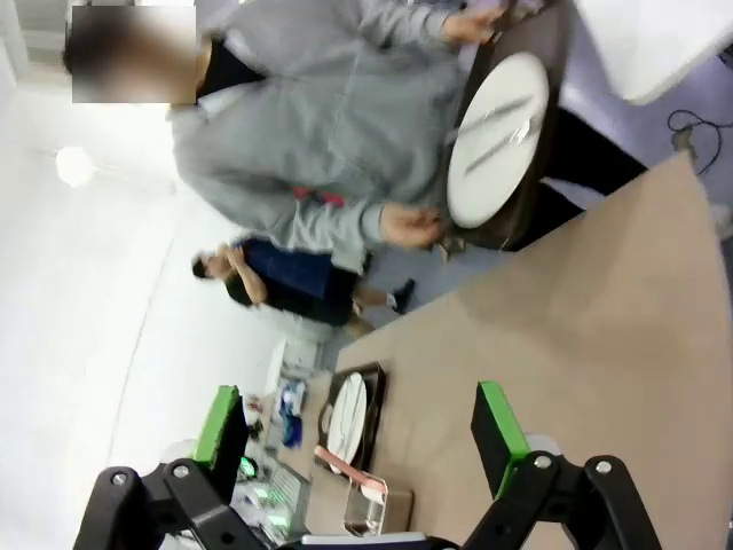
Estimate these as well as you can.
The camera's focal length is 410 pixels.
Question: What is the depth value of the spot at <594, 424>?
[A] 17.5 centimeters [B] 36.0 centimeters [C] 8.5 centimeters [D] 74.0 centimeters
Answer: B

Question: Give me the range from the camera to the spot at <220, 303>.
[A] 1340.1 centimeters [B] 792.5 centimeters [C] 468.7 centimeters [D] 2266.1 centimeters
Answer: C

Question: Determine the distance from the spot at <477, 497> to the spot at <594, 424>.
[A] 20.8 centimeters [B] 14.8 centimeters [C] 10.5 centimeters
Answer: A

Question: When you look at this picture and think about how far things are from the camera, which would you say is nearer, the spot at <328, 375> or the spot at <36, 336>?
[A] the spot at <36, 336> [B] the spot at <328, 375>
Answer: B

